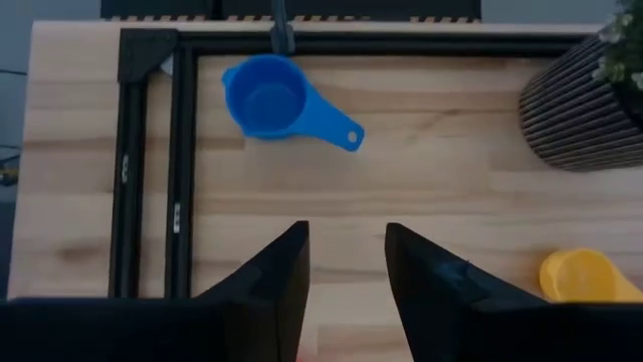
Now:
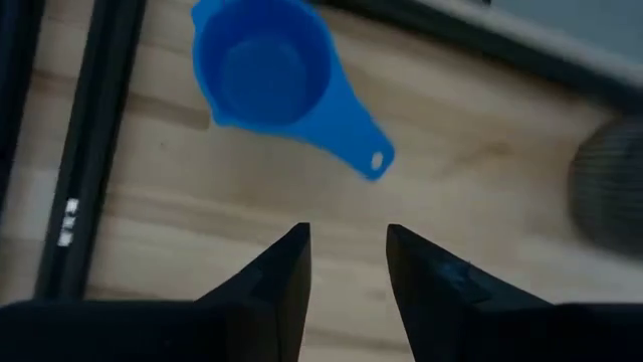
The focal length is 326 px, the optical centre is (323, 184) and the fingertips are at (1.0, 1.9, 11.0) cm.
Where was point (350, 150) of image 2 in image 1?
[330, 134]
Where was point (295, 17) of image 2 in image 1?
[280, 67]
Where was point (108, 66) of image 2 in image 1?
[183, 125]
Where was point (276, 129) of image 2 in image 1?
[281, 131]
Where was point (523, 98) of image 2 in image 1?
[462, 73]
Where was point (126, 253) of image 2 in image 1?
[214, 236]
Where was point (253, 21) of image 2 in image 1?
[256, 76]
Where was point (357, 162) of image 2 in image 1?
[338, 141]
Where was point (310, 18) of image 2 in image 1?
[288, 65]
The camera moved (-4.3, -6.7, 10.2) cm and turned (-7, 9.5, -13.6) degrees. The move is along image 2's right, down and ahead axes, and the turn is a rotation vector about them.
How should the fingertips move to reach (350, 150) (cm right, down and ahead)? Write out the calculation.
Match in image 1: (330, 134)
Lens distortion: small
Corrected for the turn = (330, 134) rotated by (7, -9.5, 13.6) degrees = (292, 89)
Shift in y = 89 - 150 = -61 px
Pixels from centre = 89 - 184 = -95 px
Depth = (focal length · move down - pixels from centre · move ahead) / shift = (326 · (-6.7) - (-95) · 10.2) / (-61) = (-2184.2 - (-969)) / (-61) = -1215.2 / (-61) = 19.9 cm
Right of the camera = (x - centre x) · depth / focal length = (350 - 323) · 19.9 / 326 = 1.6 cm
Down from the camera = (y - centre y) · depth / focal length = (150 - 184) · 19.9 / 326 = -2.1 cm
From the fingertips = (right, down, depth) - fingertips = (1.6, -2.1, 19.9) - (1.0, 1.9, 11.0) = (0.6, -4.0, 8.9) cm
Between the fingers? no
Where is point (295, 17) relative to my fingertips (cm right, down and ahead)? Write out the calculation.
Match in image 1: (280, 67)
Lens distortion: small
Corrected for the turn = (280, 67) rotated by (7, -9.5, 13.6) degrees = (256, 1)
Shift in x = 256 - 295 = -39 px
Pixels from centre = 256 - 323 = -67 px
Depth = (focal length · move right - pixels from centre · move ahead) / shift = (326 · (-4.3) - (-67) · 10.2) / (-39) = (-1401.8 - (-683.4)) / (-39) = -718.4 / (-39) = 18.4 cm
Right of the camera = (x - centre x) · depth / focal length = (295 - 323) · 18.4 / 326 = -1.6 cm
Down from the camera = (y - centre y) · depth / focal length = (17 - 184) · 18.4 / 326 = -9.4 cm
From the fingertips = (right, down, depth) - fingertips = (-1.6, -9.4, 18.4) - (1.0, 1.9, 11.0) = (-2.6, -11.3, 7.4) cm
Between the fingers? no
